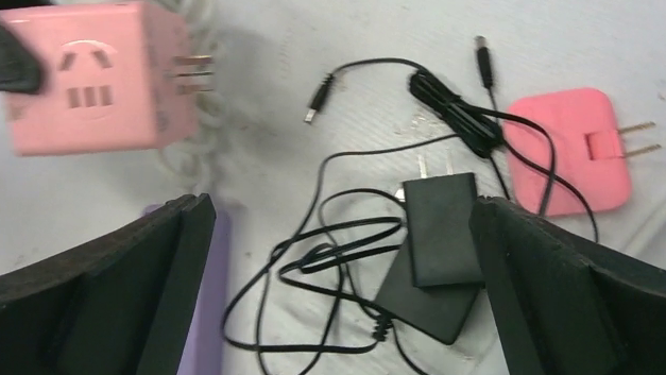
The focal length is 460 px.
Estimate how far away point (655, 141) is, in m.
0.239
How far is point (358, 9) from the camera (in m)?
0.315
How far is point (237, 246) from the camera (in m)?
0.299
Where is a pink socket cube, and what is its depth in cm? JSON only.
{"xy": [114, 101], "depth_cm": 18.1}
